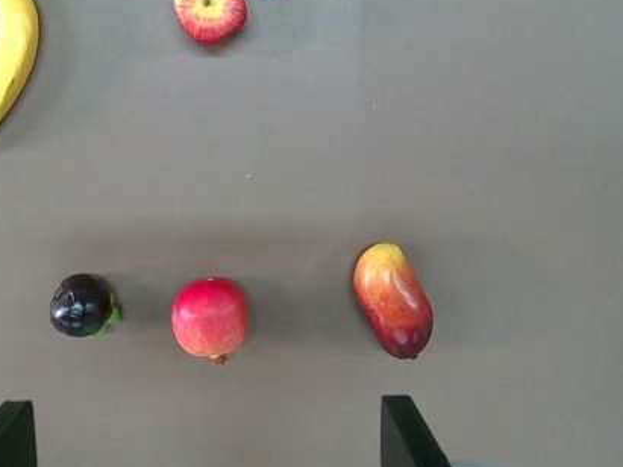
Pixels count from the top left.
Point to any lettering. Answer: I can't spot any lettering.
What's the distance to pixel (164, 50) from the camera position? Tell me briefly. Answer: Maybe 0.558 m.
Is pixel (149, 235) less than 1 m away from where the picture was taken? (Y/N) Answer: Y
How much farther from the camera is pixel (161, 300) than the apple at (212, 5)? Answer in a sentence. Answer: It's 0.118 m deeper.
